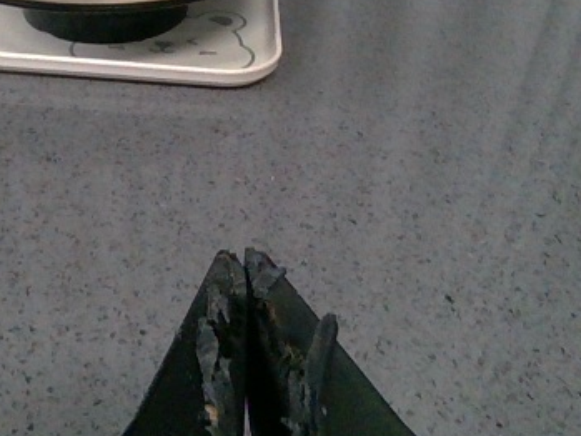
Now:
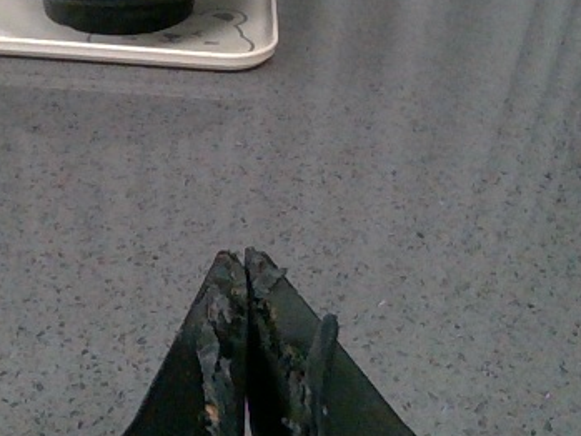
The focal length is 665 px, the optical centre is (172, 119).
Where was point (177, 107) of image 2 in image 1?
[169, 133]
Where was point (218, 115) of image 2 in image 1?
[216, 143]
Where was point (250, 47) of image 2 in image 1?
[250, 58]
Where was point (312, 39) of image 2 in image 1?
[318, 46]
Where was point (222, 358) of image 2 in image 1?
on the gripper
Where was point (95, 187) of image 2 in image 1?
[75, 238]
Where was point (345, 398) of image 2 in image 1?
on the gripper
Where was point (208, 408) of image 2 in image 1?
on the gripper
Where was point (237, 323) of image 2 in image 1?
on the gripper
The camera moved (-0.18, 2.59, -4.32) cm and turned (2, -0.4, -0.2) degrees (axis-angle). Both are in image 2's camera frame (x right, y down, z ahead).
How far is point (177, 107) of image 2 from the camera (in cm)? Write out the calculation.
Match in image 1: (169, 133)
Lens distortion: small
With the camera's turn undone = (169, 133) rotated by (-2, 0.4, 0.2) degrees = (174, 156)
Shift in y = 156 - 107 = 49 px
Pixels from centre = 156 - 119 = 37 px
Depth = (focal length * move down - pixels from centre * move ahead) / shift = (665 * 2.59 - 37 * (-4.32)) / 49 = (1722.35 - (-159.84)) / 49 = 1882.19 / 49 = 38.4 cm
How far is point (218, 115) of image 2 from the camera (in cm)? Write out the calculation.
Match in image 1: (216, 143)
Lens distortion: small
With the camera's turn undone = (216, 143) rotated by (-2, 0.4, 0.2) degrees = (221, 166)
Shift in y = 166 - 115 = 51 px
Pixels from centre = 166 - 119 = 47 px
Depth = (focal length * move down - pixels from centre * move ahead) / shift = (665 * 2.59 - 47 * (-4.32)) / 51 = (1722.35 - (-203.04)) / 51 = 1925.39 / 51 = 37.8 cm
